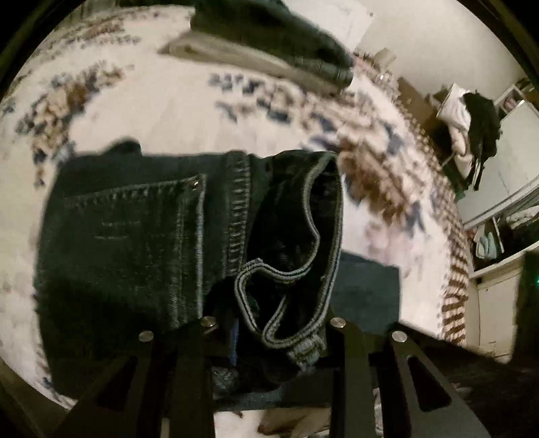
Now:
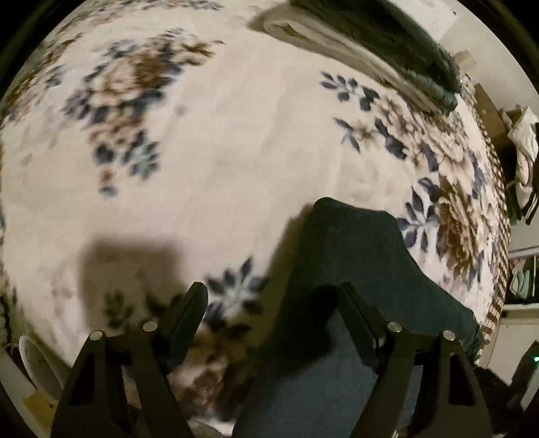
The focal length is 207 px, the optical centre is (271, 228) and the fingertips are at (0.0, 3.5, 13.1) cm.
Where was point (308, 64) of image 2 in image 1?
[201, 71]
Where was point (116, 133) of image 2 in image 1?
[49, 140]
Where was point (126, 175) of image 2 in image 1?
[53, 168]
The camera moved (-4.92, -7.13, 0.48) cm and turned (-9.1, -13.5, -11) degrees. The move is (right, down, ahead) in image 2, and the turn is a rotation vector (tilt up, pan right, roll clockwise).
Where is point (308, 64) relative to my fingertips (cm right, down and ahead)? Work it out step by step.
In image 1: (201, 71)
Lens distortion: too large to triangulate
Depth ≈ 18.7 cm
Right of the camera ≈ 4.5 cm
Down from the camera ≈ -19.5 cm
Offset = (right, down, depth) - fingertips = (4.5, -19.5, 18.7) - (0.0, 3.5, 13.1) = (4.5, -23.0, 5.6) cm
Between the fingers? no
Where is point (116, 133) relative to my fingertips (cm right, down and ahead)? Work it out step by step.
In image 1: (49, 140)
Lens distortion: too large to triangulate
Depth ≈ 13.1 cm
Right of the camera ≈ -13.9 cm
Down from the camera ≈ -8.4 cm
Offset = (right, down, depth) - fingertips = (-13.9, -8.4, 13.1) - (0.0, 3.5, 13.1) = (-13.9, -11.9, 0.0) cm
Between the fingers? no
